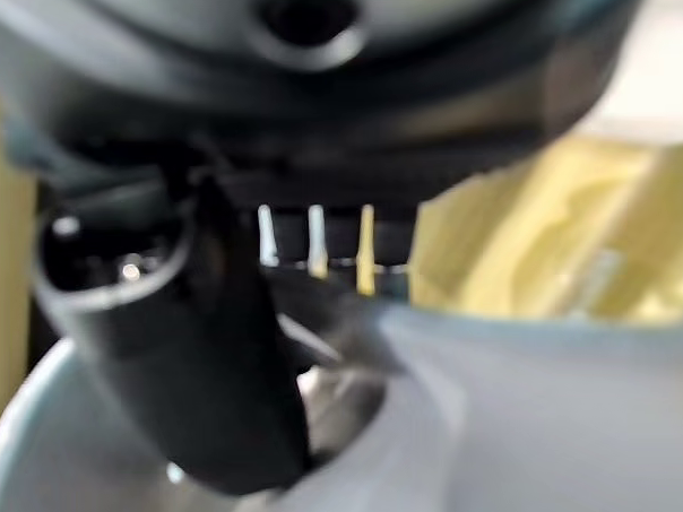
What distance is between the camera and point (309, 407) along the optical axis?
9.3cm

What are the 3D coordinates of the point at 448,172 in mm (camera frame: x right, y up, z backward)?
(19, 15, -61)

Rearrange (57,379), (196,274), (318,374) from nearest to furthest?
1. (196,274)
2. (57,379)
3. (318,374)

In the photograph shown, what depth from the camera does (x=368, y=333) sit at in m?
0.080

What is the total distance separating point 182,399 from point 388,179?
0.052 meters

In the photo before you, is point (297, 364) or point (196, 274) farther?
point (297, 364)

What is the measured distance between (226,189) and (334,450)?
0.213 ft

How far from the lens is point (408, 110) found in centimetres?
4.7

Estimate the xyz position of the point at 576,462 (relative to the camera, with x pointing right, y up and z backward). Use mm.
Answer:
(34, -30, -48)

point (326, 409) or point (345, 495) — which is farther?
point (326, 409)

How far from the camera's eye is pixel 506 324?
66 mm

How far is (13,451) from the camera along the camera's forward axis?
68 mm

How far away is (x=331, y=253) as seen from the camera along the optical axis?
0.469ft

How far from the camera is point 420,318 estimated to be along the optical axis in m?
0.075

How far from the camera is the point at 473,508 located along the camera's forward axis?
0.050m

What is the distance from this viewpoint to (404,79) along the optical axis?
0.148 ft

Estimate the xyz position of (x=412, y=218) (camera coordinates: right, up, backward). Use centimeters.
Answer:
(2.5, 1.3, -12.4)

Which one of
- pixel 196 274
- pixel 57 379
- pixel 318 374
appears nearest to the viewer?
pixel 196 274

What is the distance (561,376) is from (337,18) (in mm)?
63

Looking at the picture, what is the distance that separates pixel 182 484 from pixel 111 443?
2.4 centimetres

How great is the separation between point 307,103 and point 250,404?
53 millimetres

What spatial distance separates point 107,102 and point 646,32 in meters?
0.310
